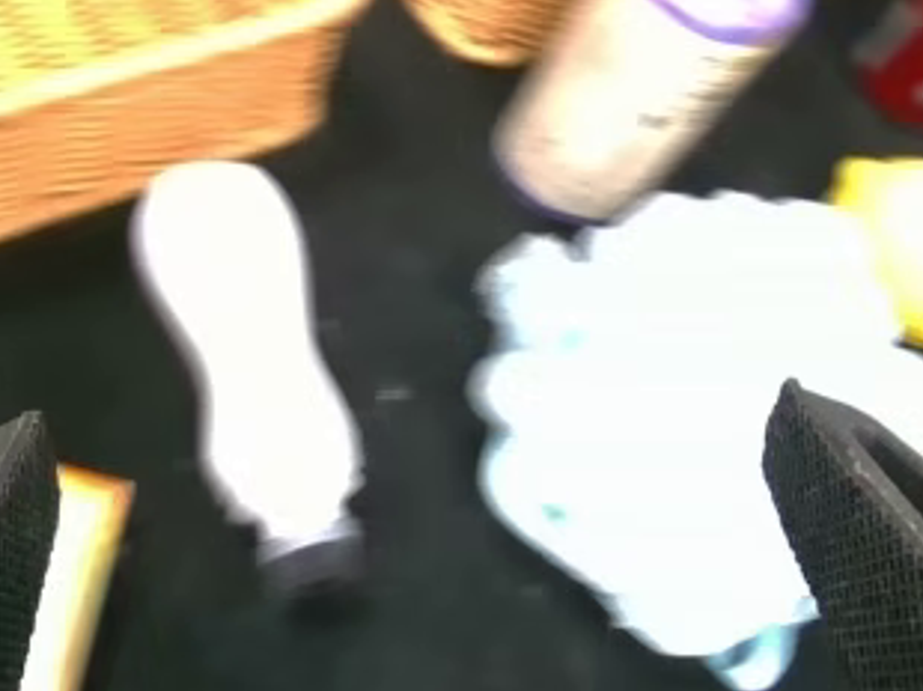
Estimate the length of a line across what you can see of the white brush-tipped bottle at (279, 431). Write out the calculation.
Physical span ≈ 14.8 cm
Endpoints: (192, 164), (330, 586)
Apparent span = √((330 − 192)² + (586 − 164)²) = 444 px
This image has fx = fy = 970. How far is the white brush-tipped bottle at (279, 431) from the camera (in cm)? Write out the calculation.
Depth = focal length × physical span / apparent span = 970 × 14.8 / 444 = 32.3 cm
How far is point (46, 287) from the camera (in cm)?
33.0
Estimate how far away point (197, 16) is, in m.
0.38
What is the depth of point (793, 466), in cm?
11.7
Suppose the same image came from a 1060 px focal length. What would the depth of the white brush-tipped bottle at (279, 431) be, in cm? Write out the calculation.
Depth = focal length × physical span / apparent span = 1060 × 14.8 / 444 = 35.3 cm
